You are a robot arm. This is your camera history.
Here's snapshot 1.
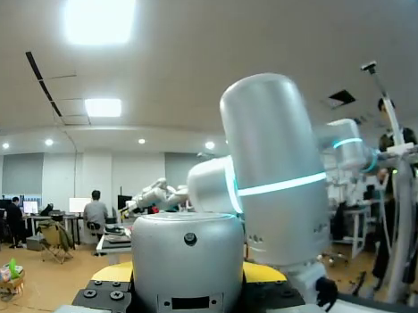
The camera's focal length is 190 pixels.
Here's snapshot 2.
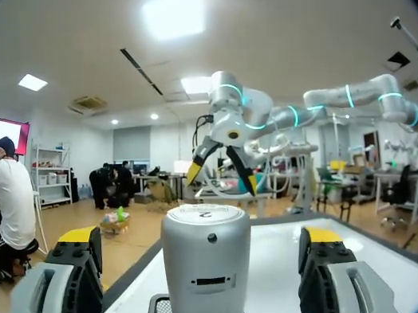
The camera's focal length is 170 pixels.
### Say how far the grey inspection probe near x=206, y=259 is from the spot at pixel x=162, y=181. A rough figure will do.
Roughly 12 feet.

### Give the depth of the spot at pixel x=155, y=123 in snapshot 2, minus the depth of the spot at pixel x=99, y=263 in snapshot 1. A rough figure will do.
9 feet.

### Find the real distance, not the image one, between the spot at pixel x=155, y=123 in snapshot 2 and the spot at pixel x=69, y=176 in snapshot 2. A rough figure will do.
Roughly 10 feet.

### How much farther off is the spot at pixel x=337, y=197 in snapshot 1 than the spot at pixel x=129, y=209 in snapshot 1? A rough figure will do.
Roughly 6 feet.

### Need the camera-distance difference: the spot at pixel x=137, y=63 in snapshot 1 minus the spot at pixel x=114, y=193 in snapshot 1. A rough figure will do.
Roughly -8 feet.

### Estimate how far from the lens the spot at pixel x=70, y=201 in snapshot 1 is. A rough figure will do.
Roughly 11 feet.

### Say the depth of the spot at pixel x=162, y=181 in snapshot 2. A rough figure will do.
Roughly 12 feet.

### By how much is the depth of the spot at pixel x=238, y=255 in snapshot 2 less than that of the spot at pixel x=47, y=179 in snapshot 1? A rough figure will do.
12 feet.

